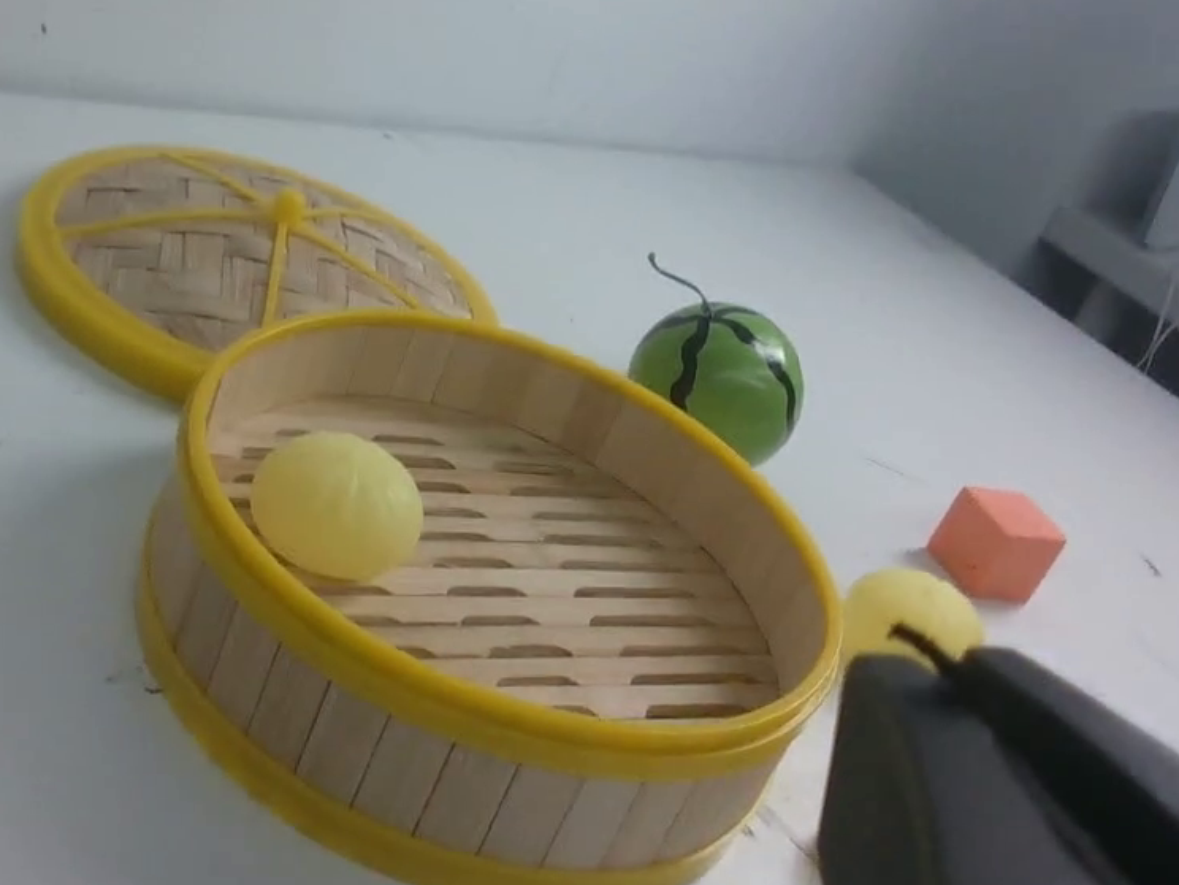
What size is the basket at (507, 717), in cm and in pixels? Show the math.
Physical size ≈ 19.2 cm
Edge pixels: (167, 484), (787, 743)
Size in pixels = sqrt((787 - 167)^2 + (743 - 484)^2) = 672 px
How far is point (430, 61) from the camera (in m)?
0.921
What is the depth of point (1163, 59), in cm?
130.9
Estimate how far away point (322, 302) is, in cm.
61.1
